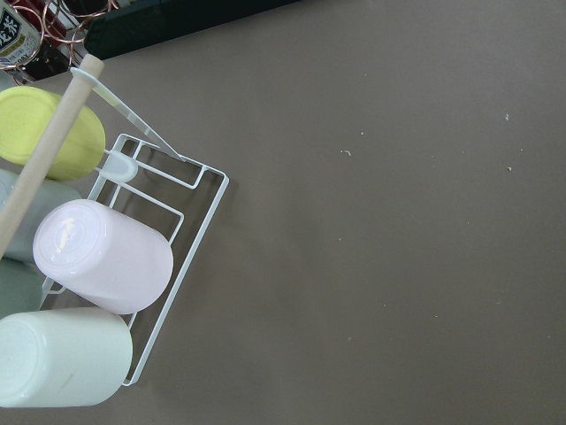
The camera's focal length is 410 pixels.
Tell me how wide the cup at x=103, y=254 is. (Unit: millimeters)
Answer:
62 millimeters or so.
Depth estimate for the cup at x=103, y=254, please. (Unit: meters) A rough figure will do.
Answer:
Close to 0.27 meters.
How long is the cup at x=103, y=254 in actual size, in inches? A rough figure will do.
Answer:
About 4 inches.
